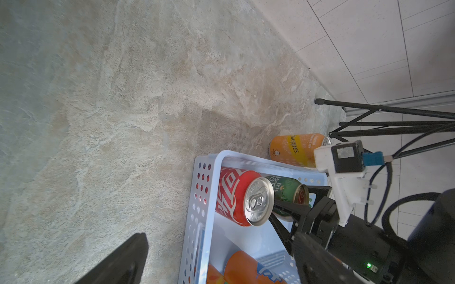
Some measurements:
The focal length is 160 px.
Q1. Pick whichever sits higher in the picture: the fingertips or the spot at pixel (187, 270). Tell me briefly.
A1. The fingertips are higher in the picture.

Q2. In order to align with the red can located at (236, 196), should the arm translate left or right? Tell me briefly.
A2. Should be right.

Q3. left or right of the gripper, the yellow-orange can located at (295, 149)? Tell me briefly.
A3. It's right for the yellow-orange can located at (295, 149).

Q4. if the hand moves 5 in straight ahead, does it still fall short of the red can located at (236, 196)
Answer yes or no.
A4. no

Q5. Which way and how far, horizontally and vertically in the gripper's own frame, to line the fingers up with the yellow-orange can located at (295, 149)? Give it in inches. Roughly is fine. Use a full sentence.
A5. It's 6 in right and 2 in down in the gripper's frame.

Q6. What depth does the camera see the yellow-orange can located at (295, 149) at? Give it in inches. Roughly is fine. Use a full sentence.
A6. The camera is 13 in from the yellow-orange can located at (295, 149).

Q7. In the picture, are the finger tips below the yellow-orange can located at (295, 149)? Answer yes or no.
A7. Yes.

